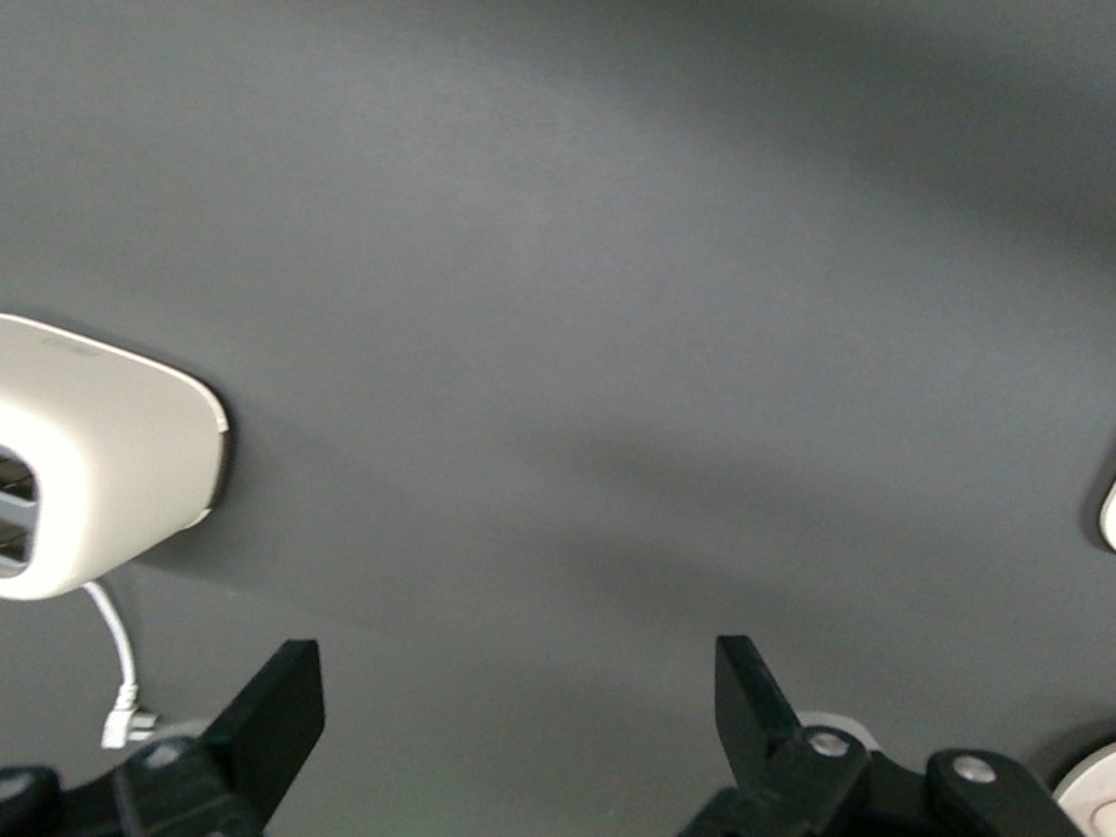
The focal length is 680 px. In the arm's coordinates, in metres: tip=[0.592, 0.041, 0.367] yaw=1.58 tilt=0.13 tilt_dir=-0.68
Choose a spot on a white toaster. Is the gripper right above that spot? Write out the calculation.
White toaster: pixel (96, 454)
Spot straight below the gripper: (588, 416)
Offset right in the picture ≈ -0.292 m
Offset up in the picture ≈ 0.005 m (measured in the arm's xy plane; from this camera angle, the point appears below the landing spot)
Picture right, in the arm's axes = (cos(yaw), sin(yaw)) = (cos(1.58), sin(1.58)) = (-0.009, 1.000)
Picture up, in the arm's axes = (-sin(yaw), cos(yaw)) = (-1.000, -0.009)
Move = offset right × picture right + offset up × picture up = -0.292 × (-0.009, 1.000) + 0.005 × (-1.000, -0.009) = (-0.002, -0.292) m
New position = tip + move = (0.592, 0.041) + (-0.002, -0.292) = (0.590, -0.251) m
Distance to move = √((-0.002)² + (-0.292)²) = 0.292 m
Lined up (within 0.02 m)? 0.292 ≥ 0.02, so no
